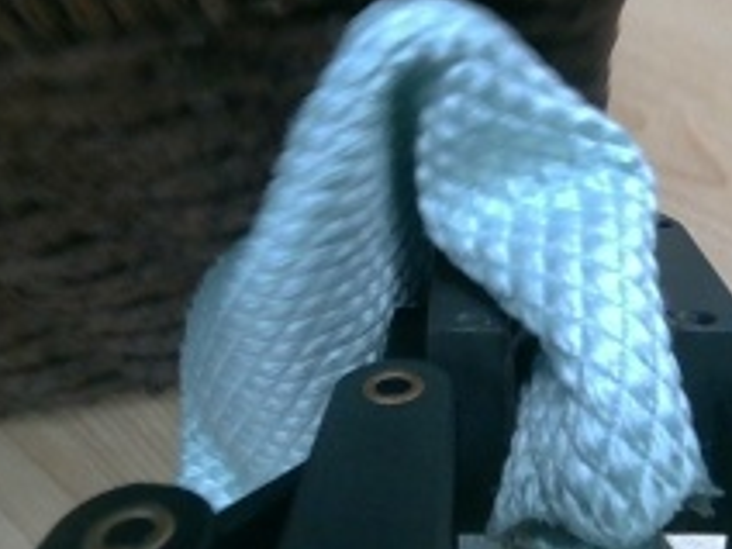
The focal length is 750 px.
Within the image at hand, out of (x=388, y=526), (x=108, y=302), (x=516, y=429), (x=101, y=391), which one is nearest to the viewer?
(x=388, y=526)

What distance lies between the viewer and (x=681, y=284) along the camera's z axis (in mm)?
80

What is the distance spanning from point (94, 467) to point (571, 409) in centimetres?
13.7

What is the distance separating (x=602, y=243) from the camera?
0.242 feet

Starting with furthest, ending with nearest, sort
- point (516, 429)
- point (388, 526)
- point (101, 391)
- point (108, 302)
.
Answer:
point (101, 391) → point (108, 302) → point (516, 429) → point (388, 526)

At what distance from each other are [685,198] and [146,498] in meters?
0.150

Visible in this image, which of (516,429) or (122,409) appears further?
(122,409)

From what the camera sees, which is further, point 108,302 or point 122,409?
point 122,409

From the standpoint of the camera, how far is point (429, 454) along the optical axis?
0.064 metres

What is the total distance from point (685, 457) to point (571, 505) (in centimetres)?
1.2

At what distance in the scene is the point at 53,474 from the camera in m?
0.180

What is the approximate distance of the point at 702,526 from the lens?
0.247ft

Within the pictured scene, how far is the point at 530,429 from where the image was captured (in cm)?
7.5

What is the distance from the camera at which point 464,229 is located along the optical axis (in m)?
0.079

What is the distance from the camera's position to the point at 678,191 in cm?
17.7

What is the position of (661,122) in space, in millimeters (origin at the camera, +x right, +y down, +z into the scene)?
(77, -39, 184)

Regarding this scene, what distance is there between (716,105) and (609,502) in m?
0.149

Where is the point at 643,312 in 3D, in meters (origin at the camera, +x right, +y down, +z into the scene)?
(0.027, 0.004, 0.071)

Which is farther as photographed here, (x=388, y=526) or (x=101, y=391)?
(x=101, y=391)

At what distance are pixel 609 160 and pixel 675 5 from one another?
15.0 cm

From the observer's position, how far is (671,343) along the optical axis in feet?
0.238

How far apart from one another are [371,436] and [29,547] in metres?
0.136

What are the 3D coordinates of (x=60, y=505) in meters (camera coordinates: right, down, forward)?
(-0.064, 0.049, 0.178)
